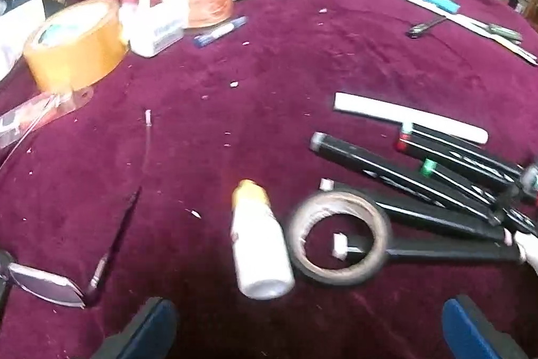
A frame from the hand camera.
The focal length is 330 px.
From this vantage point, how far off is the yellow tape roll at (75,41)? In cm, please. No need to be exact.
It's about 20cm away.
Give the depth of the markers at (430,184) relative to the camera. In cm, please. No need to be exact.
Roughly 22cm.
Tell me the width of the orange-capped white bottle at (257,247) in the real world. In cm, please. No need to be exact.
Around 3cm across.
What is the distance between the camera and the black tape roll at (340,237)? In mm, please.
188mm from the camera.
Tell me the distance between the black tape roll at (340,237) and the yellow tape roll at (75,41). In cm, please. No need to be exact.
The distance is about 27cm.
